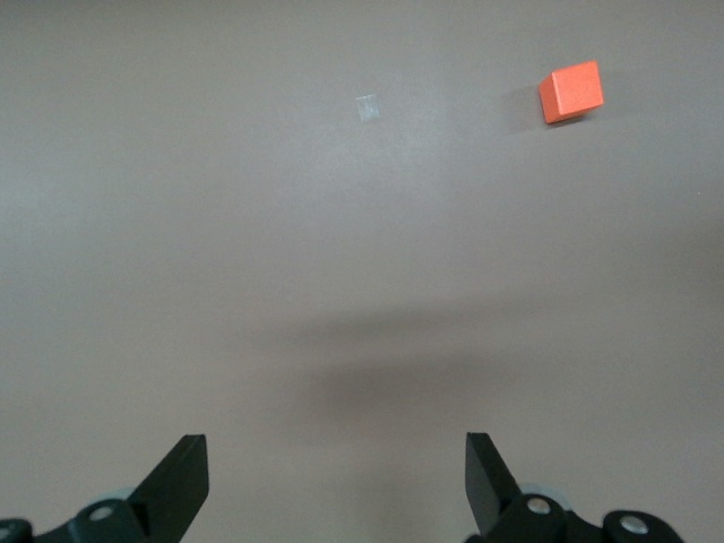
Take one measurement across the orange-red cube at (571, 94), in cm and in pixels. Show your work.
Physical span ≈ 5.4 cm
Edges: (564, 68), (578, 116)
Span in the image = √((578 - 564)² + (116 - 68)²) = 50 px
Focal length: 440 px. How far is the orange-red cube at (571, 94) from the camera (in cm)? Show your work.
Depth = focal length · physical span / span in the image = 440 · 5.4 / 50 = 47.5 cm
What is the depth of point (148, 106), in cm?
56.0
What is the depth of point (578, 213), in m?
0.55
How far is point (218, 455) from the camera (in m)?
0.63
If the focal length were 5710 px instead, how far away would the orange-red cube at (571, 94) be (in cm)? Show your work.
Depth = focal length · physical span / span in the image = 5710 · 5.4 / 50 = 616.7 cm
